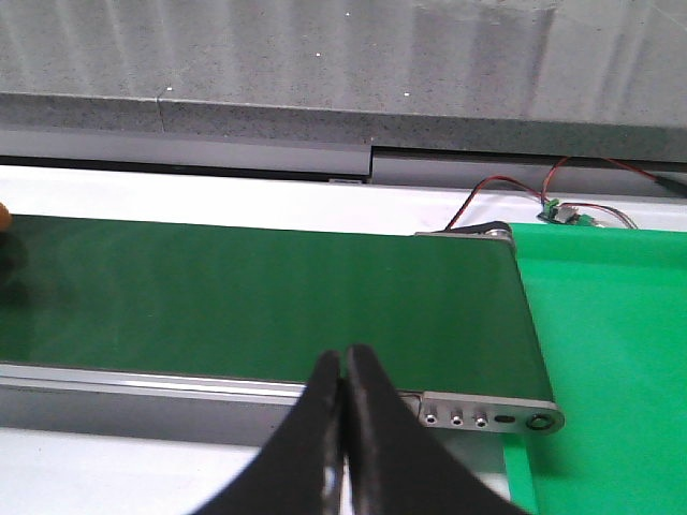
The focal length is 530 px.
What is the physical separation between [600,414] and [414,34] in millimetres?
565

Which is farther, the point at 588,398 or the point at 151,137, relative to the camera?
the point at 151,137

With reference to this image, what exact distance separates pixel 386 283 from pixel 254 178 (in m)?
0.30

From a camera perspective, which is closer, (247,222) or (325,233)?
(325,233)

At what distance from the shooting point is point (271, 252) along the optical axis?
0.41 meters

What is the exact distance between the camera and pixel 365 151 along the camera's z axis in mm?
594

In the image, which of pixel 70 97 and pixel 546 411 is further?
pixel 70 97

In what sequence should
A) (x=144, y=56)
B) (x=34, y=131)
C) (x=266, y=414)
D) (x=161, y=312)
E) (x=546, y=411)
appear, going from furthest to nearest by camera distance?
1. (x=144, y=56)
2. (x=34, y=131)
3. (x=161, y=312)
4. (x=266, y=414)
5. (x=546, y=411)

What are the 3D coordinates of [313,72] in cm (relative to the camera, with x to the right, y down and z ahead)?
(-3.1, -20.4, 62.8)

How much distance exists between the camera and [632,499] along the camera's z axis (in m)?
0.33

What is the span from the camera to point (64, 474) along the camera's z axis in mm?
341

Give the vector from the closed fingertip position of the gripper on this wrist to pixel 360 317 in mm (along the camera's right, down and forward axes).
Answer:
(11, 17, 239)

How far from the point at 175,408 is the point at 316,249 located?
15.1 cm

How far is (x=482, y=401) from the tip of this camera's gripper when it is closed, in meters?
0.21

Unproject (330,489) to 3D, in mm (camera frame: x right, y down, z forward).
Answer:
(-1, 30, 65)

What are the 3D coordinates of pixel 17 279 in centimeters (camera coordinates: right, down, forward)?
(-22.7, 2.4, 37.6)

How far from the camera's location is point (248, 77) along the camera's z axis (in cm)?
60.8

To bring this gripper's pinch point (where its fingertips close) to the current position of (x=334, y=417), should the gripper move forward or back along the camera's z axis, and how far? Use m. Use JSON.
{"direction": "back", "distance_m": 0.032}

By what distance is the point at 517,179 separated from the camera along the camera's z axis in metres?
0.60

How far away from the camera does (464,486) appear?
0.07m

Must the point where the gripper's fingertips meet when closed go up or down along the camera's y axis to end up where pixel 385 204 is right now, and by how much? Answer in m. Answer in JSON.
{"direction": "up", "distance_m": 0.077}

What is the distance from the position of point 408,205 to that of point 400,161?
58mm

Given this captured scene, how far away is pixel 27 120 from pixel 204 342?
399 mm

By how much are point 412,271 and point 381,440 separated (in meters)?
0.32

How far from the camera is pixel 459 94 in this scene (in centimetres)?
58.2

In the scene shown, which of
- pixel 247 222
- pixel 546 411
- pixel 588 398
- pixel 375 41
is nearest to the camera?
pixel 546 411

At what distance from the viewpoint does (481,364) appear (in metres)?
0.32
